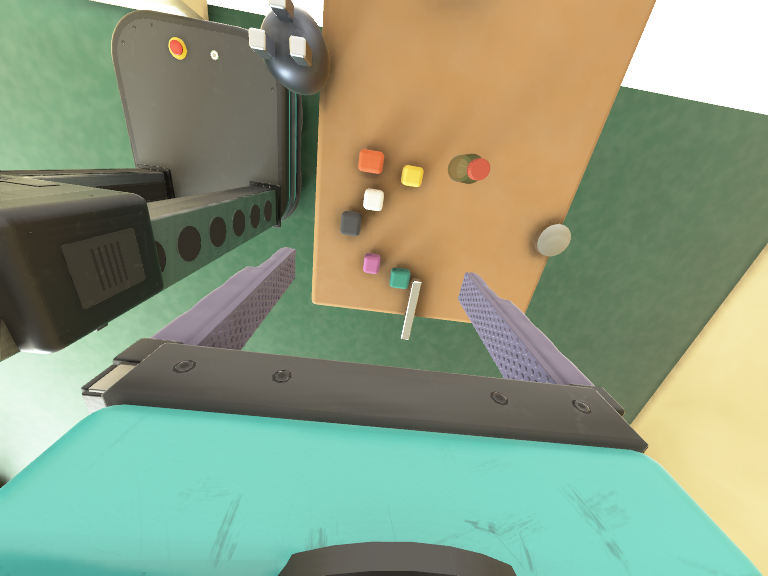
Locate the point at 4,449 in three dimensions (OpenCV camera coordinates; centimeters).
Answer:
(-255.5, 108.7, 181.0)

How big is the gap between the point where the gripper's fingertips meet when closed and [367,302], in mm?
282

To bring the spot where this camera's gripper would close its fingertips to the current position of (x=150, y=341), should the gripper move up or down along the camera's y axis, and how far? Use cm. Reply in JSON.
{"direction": "down", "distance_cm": 2.7}

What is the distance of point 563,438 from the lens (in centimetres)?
6.5

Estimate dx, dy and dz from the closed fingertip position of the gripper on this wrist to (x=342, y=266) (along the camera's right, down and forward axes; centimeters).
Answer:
(-6.8, -2.6, 24.8)

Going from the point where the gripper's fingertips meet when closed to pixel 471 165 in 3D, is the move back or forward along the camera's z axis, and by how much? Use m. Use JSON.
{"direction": "forward", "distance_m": 0.104}

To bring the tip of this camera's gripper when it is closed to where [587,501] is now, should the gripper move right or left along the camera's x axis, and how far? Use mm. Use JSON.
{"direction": "right", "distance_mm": 42}

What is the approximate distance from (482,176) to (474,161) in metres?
0.02

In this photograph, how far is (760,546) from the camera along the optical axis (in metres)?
1.19

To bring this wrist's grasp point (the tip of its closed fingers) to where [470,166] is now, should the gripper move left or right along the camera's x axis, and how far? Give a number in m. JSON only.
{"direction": "right", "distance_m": 0.104}

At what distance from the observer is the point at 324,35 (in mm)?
332

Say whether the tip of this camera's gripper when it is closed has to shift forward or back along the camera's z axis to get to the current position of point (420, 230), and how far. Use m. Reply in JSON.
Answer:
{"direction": "forward", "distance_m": 0.225}

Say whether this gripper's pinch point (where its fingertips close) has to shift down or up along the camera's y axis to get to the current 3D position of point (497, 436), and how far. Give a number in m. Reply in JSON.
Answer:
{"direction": "down", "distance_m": 0.046}

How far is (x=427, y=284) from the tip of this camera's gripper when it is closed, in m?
0.28

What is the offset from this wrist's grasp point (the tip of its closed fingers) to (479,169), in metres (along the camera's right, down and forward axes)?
(0.114, -0.128, 0.106)

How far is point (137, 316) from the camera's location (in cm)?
140.1

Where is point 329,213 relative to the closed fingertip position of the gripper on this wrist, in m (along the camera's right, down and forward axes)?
(-0.082, -0.106, 0.212)

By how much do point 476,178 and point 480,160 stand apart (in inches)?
0.76

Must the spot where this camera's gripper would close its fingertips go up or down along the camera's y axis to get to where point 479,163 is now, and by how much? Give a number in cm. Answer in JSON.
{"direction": "up", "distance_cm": 13.4}

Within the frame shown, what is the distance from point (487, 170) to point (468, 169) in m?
0.02
